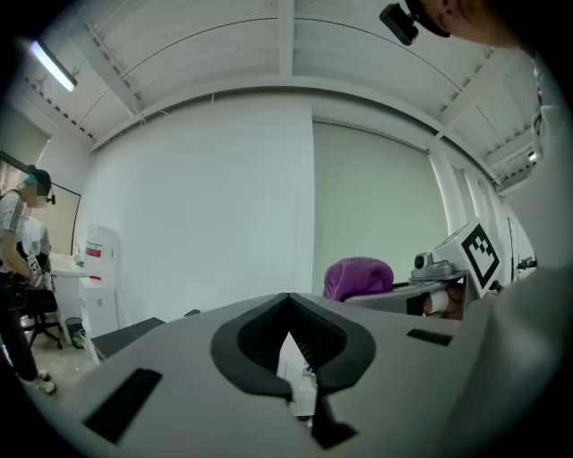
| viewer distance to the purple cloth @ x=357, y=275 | 11.9 cm |
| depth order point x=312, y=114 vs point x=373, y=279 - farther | Point x=312, y=114 |
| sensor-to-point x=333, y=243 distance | 92.7 cm |
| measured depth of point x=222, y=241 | 74.0 cm |
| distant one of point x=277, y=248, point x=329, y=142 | Point x=329, y=142 |
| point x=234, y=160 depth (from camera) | 84.1 cm |
